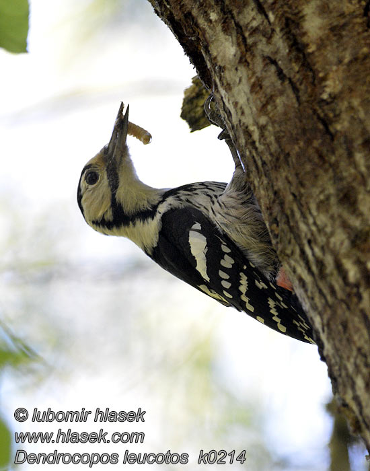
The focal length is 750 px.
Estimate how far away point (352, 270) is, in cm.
27.4
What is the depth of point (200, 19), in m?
0.34
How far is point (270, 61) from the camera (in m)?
0.31
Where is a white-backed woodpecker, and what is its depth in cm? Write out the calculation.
Pixel: (192, 232)
Endpoints: (89, 161), (311, 331)
Size in pixels = sqrt((311 - 89)**2 + (331 - 161)**2) = 280 px
True size ~ 17.0 cm
Distance = focal length * true size / size in pixels = 750 * 17.0 / 280 = 45.5 cm
